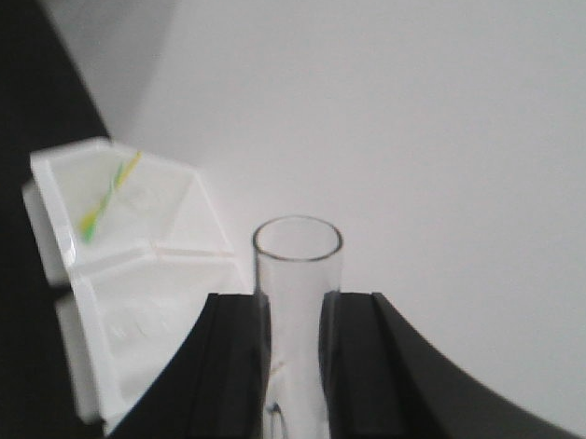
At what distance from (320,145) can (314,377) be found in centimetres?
53.8

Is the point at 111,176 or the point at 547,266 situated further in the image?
the point at 111,176

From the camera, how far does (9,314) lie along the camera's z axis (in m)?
0.509

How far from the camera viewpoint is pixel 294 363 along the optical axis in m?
0.109

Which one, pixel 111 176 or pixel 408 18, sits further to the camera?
pixel 111 176

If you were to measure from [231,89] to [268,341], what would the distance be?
0.640m

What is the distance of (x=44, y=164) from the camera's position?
521 millimetres

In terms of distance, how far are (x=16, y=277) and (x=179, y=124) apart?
32.9 centimetres

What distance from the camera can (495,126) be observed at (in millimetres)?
519

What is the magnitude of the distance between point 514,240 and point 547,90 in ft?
0.539

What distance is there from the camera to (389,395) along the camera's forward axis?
81 mm

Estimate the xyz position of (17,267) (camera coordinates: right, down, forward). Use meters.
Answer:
(-0.335, 0.059, 0.570)

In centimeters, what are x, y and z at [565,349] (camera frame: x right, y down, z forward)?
(28.7, 13.7, 49.2)

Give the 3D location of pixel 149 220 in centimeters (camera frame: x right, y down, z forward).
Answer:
(-19.4, 0.1, 62.9)

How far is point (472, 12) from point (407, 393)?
0.551 metres

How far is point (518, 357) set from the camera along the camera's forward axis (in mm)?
514

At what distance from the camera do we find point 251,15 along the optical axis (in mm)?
671

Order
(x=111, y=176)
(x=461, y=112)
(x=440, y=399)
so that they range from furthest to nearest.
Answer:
(x=111, y=176) > (x=461, y=112) > (x=440, y=399)

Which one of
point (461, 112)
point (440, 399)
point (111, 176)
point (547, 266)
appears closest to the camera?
point (440, 399)

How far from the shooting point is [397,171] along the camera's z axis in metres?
0.575

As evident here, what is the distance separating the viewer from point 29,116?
2.143 ft

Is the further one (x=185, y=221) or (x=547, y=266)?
(x=185, y=221)

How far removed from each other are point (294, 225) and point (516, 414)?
0.218ft
